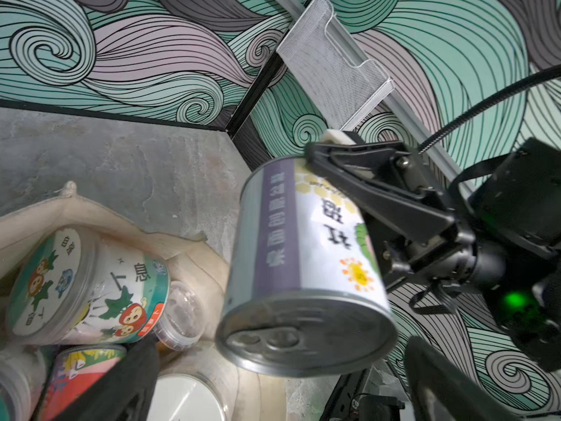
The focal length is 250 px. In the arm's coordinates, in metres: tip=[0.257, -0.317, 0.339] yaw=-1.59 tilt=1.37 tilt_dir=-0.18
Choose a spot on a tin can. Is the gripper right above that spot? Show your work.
Tin can: pixel (325, 275)
Going straight down, the gripper lands: below the image
Error right in the image ~ -0.001 m
Error up in the image ~ 0.013 m
Image right, in the arm's axes = (cos(yaw), sin(yaw)) = (cos(-1.59), sin(-1.59)) = (-0.019, -1.000)
Image up, in the arm's axes = (-sin(yaw), cos(yaw)) = (1.000, -0.019)
Move = error right * image right + error up * image up = -0.001 * (-0.019, -1.000) + 0.013 * (1.000, -0.019) = (0.013, 0.001) m
Target = tip + move = (0.257, -0.317) + (0.013, 0.001) = (0.270, -0.316) m
Distance to move = sqrt(0.013**2 + 0.001**2) = 0.013 m
Lined up (within 0.02 m)? 0.013 < 0.02, so yes
